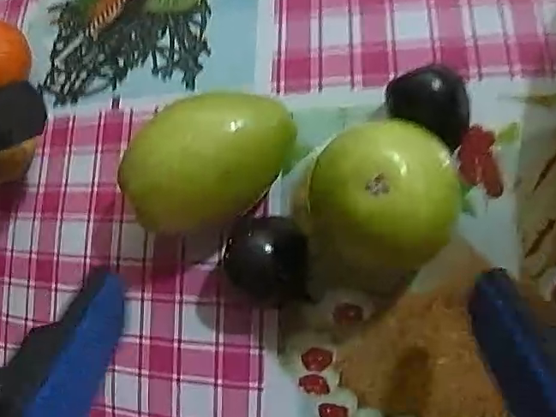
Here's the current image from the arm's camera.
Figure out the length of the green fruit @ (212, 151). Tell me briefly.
Tip to tip, the green fruit @ (212, 151) measures about 5.1 cm.

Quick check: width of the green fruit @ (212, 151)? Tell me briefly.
The real width of the green fruit @ (212, 151) is roughly 3.6 cm.

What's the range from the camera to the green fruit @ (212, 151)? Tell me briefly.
The green fruit @ (212, 151) appears at a camera distance of 13.8 cm.

